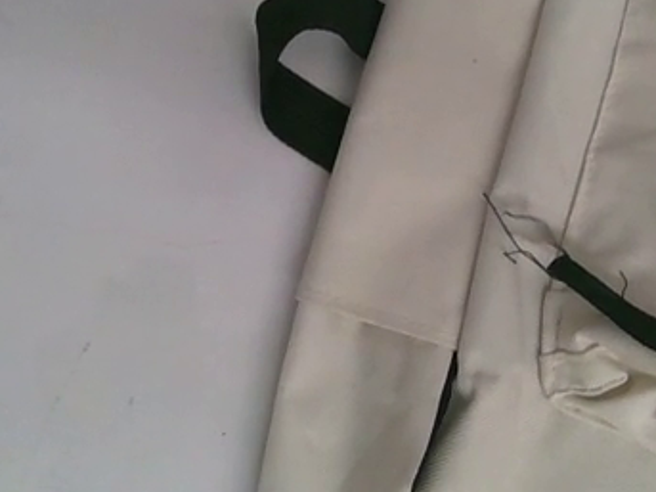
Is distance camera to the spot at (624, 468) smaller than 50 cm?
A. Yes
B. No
A
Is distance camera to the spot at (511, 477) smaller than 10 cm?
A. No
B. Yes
A
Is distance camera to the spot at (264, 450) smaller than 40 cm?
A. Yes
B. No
A
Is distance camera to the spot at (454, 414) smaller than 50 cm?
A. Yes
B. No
A
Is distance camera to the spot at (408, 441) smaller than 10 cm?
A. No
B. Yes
A
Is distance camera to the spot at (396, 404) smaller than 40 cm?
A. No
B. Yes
B
